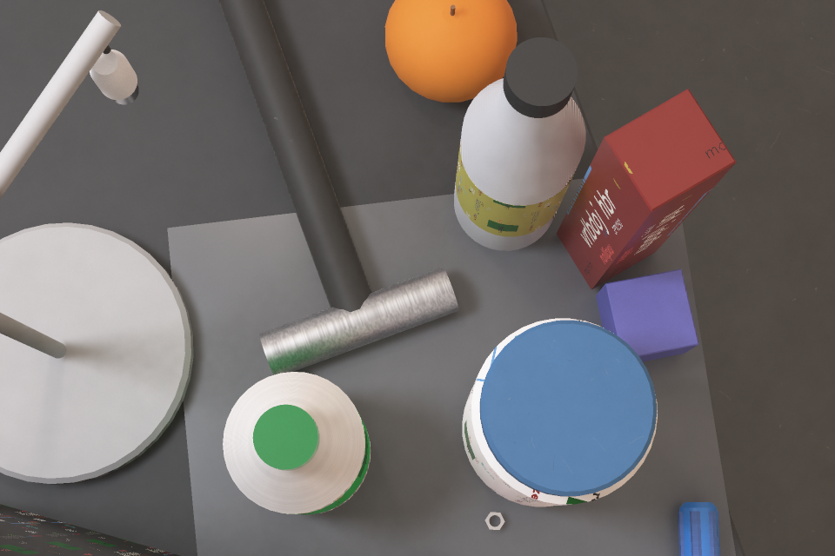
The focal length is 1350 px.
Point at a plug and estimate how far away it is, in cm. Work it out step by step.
Location: (116, 77)
Edges: (100, 88), (132, 67)
Size in pixels = sqrt((132 - 100)^2 + (88 - 67)^2) = 38 px
Real size ≈ 1.5 cm
Depth = focal length * real size / size in pixels = 1350 * 1.5 / 38 = 53.3 cm
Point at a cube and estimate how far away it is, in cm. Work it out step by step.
Location: (650, 314)
Edges: (637, 277), (655, 357)
Size in pixels = sqrt((655 - 637)^2 + (357 - 277)^2) = 82 px
Real size ≈ 4.5 cm
Depth = focal length * real size / size in pixels = 1350 * 4.5 / 82 = 74.1 cm
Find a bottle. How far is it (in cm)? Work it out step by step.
Location: (297, 444)
Edges: (223, 443), (370, 443)
Size in pixels = 370 - 223 = 147 px
Real size ≈ 7.3 cm
Depth = focal length * real size / size in pixels = 1350 * 7.3 / 147 = 67.0 cm
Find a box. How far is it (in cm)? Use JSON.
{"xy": [643, 188], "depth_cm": 58.2}
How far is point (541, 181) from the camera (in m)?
0.639
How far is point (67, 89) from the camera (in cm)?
52.0
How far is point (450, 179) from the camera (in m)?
0.792
